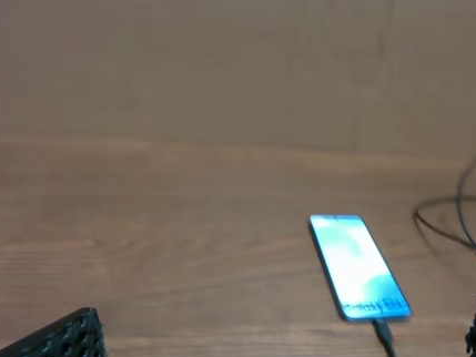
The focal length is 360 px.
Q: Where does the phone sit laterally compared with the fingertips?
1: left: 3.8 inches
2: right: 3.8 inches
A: 2
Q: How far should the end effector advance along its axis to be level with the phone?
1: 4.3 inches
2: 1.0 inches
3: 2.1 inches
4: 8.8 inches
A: 4
